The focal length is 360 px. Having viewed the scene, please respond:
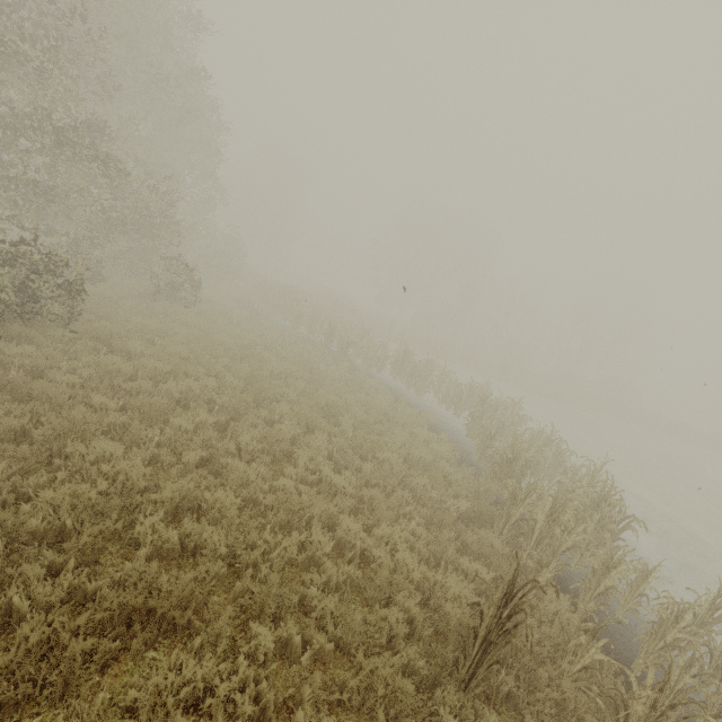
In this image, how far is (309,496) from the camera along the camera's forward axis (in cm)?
650

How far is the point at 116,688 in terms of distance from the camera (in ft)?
11.0

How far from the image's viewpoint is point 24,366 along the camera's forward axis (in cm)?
760

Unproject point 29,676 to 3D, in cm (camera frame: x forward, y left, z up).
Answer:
(309, 284, -270)

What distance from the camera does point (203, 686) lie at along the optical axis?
133 inches

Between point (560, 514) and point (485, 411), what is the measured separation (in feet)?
23.6

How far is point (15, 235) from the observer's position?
1825 cm

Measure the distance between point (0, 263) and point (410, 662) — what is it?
11.4 metres

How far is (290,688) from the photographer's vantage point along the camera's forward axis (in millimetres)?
3670

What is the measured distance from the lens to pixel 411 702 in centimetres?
369

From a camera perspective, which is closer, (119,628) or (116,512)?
(119,628)

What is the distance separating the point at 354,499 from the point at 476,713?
3.74 m

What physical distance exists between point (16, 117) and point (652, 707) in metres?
18.0

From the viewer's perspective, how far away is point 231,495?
548 centimetres

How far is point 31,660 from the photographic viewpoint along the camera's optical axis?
11.0ft

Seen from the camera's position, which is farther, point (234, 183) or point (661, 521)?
point (234, 183)

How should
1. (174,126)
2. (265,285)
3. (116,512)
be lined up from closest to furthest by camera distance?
(116,512) < (174,126) < (265,285)

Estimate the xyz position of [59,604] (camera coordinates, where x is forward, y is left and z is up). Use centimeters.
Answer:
(356, 298, -240)

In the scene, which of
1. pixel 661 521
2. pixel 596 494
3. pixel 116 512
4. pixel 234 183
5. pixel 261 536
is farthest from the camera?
pixel 234 183

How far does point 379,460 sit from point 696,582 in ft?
30.6

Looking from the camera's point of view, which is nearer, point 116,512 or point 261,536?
point 116,512

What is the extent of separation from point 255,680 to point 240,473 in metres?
2.84
